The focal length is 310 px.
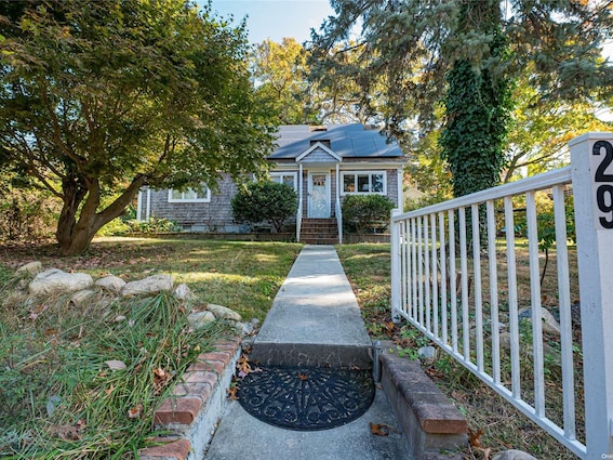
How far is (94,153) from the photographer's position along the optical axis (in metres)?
5.35

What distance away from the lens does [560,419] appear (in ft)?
5.33

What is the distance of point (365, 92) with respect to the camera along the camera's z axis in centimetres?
607

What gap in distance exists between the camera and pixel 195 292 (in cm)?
302

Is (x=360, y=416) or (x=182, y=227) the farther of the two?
(x=182, y=227)

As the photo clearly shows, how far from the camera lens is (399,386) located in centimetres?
156

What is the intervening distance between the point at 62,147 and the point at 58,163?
158cm

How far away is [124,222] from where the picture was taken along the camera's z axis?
493 inches

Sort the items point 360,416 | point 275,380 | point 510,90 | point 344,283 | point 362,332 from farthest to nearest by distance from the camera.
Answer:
1. point 510,90
2. point 344,283
3. point 362,332
4. point 275,380
5. point 360,416

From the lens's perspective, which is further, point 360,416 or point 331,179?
point 331,179

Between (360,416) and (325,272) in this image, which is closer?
(360,416)

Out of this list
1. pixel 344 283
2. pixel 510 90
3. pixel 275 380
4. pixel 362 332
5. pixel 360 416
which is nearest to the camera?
pixel 360 416

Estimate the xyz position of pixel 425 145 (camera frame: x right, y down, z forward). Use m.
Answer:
(4.50, -3.21, 11.94)

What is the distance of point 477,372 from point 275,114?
639 centimetres

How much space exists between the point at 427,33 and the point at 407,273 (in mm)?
3723

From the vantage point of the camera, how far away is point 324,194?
1276 centimetres

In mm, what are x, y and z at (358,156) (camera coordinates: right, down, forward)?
(2042, -2926, 12378)

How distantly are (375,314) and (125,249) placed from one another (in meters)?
6.12

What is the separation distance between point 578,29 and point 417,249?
517cm

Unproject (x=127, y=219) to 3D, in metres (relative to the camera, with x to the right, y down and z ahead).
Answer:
(-8.59, -0.52, 14.39)

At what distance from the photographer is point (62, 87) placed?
3.96 m

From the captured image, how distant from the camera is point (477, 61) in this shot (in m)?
3.94

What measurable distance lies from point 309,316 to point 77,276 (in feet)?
6.64
